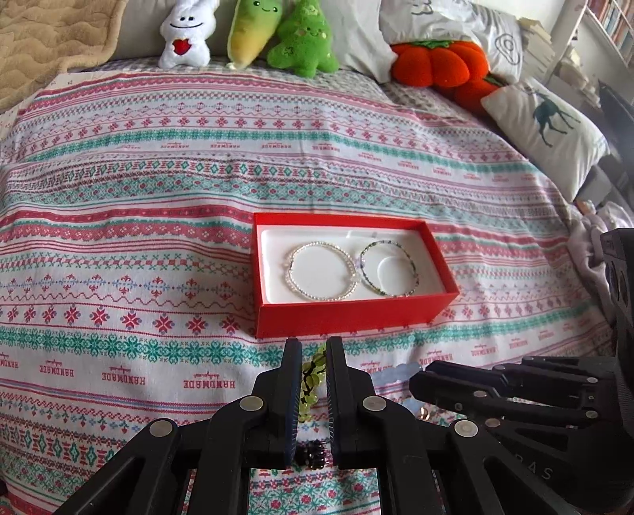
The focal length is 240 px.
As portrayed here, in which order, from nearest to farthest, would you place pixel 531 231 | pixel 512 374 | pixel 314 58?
pixel 512 374 → pixel 531 231 → pixel 314 58

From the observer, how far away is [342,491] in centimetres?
17.6

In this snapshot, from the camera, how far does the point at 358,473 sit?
185mm

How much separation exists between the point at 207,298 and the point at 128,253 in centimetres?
9.4

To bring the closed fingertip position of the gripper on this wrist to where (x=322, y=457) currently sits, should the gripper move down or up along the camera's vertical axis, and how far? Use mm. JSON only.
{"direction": "down", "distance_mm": 107}

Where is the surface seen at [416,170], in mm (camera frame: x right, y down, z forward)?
(166, -161, 449)

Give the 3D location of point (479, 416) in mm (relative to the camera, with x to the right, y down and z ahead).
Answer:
(80, 74, 114)

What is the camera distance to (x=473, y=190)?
0.466 meters

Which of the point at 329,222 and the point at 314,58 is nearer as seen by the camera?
the point at 329,222

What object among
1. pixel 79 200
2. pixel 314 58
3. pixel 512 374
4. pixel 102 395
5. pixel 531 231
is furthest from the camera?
pixel 314 58

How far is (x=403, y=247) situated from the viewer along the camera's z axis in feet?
0.959

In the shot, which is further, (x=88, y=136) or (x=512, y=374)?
(x=88, y=136)

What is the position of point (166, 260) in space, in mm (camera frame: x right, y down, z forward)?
(-139, -5, 242)

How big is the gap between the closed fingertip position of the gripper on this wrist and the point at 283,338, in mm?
123

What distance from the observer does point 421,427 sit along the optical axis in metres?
0.072

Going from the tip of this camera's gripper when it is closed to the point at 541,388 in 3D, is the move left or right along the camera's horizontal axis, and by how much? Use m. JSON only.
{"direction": "right", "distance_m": 0.130}

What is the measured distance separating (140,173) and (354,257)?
0.862 ft

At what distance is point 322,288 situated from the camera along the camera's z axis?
246 millimetres

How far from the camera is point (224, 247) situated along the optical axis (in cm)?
27.8

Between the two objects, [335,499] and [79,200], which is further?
[79,200]

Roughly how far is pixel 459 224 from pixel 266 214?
0.962ft

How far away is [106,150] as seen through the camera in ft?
1.017

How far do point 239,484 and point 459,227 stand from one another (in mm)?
423

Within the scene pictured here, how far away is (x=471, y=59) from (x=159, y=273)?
94.1 cm

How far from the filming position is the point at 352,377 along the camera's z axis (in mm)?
101

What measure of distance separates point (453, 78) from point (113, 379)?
964 millimetres

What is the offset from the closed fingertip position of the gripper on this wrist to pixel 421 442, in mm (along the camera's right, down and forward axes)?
(27, 11, -69)
